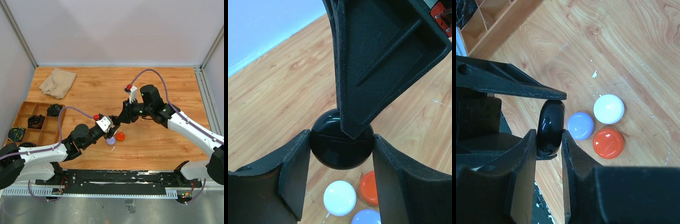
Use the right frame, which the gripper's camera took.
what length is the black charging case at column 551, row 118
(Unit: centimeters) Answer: 5.2 cm
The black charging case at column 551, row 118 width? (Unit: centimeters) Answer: 1.9 cm
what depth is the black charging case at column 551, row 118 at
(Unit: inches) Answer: 5.4 in
